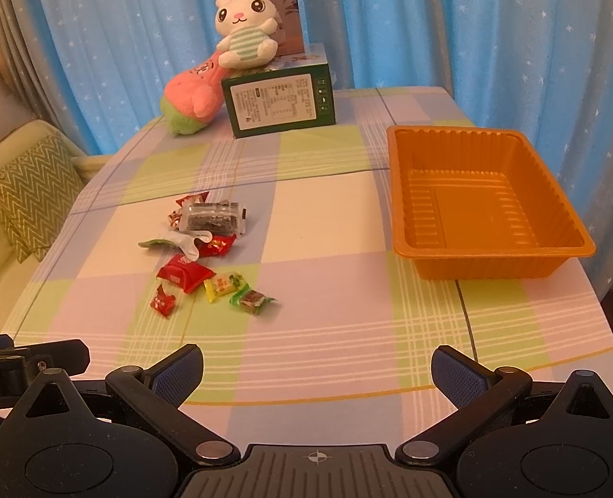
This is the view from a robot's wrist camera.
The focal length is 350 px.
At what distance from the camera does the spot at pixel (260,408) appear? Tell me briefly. Roughly 28.8 cm from the viewpoint.
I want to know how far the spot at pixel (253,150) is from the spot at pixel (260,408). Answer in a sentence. It's about 47.4 cm.
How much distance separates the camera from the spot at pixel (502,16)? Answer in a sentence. That's 65.0 cm.
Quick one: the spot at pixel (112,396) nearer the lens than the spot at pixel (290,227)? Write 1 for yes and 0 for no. 1
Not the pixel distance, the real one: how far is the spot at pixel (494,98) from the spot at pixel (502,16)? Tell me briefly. About 24.8 cm apart.
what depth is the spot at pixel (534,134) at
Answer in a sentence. It's 79.8 cm away.
